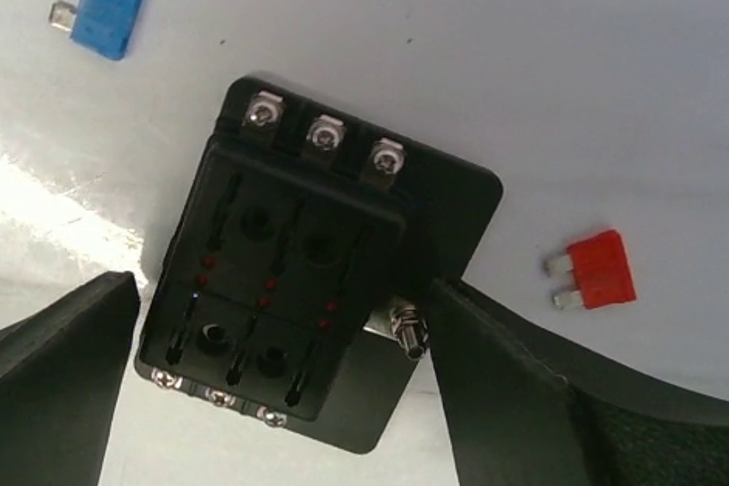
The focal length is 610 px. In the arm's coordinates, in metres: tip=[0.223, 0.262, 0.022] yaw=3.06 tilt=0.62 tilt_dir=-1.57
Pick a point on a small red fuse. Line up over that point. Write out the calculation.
Small red fuse: at (595, 260)
Going straight down, the gripper lands at: (269, 287)
Offset right in the picture: about 0.082 m
Offset up in the picture: about 0.005 m
Picture right, in the arm's axes = (cos(yaw), sin(yaw)) = (cos(3.06), sin(3.06)) = (-0.997, 0.082)
Picture up, in the arm's axes = (-sin(yaw), cos(yaw)) = (-0.082, -0.997)
Move = offset right * picture right + offset up * picture up = 0.082 * (-0.997, 0.082) + 0.005 * (-0.082, -0.997) = (-0.082, 0.002) m
New position = tip + move = (0.223, 0.262) + (-0.082, 0.002) = (0.141, 0.264) m
Length of the move = sqrt((-0.082)^2 + 0.002^2) = 0.082 m
Already lined up (within 0.02 m)? 0.082 >= 0.02, so no
